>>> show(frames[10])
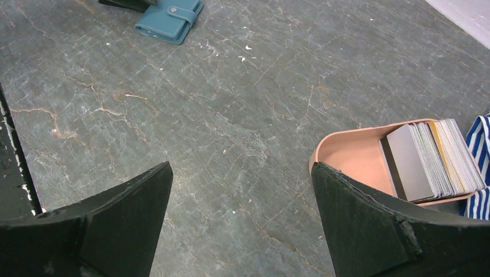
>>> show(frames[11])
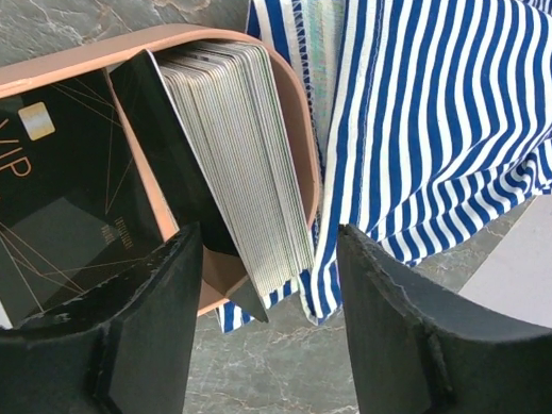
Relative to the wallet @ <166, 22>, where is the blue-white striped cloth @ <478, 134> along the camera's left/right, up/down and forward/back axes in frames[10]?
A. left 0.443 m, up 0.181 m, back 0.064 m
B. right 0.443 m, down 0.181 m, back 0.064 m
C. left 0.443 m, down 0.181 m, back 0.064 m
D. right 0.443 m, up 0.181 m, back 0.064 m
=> B
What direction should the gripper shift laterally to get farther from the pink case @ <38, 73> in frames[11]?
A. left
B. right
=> B
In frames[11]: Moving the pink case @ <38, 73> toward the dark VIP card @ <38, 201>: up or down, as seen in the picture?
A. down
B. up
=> A
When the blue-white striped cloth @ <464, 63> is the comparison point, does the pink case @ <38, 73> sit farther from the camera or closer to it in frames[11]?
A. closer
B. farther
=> A
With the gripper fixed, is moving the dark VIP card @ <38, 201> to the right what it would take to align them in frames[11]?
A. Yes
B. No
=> A
